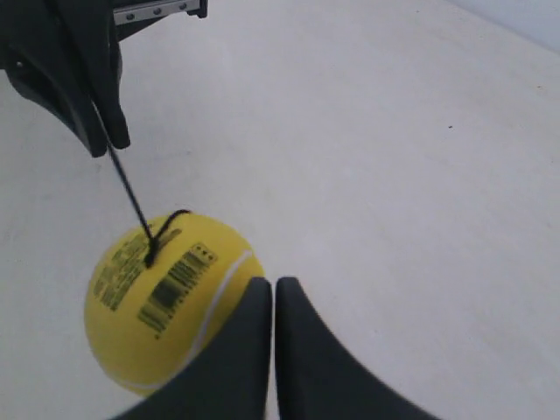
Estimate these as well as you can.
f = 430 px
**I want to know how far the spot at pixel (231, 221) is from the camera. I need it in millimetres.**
261 mm

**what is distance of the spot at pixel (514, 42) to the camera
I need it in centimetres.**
38.7 cm

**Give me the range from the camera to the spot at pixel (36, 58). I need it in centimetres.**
15.8 cm

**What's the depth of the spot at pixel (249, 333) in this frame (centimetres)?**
8.6 cm

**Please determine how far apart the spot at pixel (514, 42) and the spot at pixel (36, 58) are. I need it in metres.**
0.386 m

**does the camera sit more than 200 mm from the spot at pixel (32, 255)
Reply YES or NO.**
YES

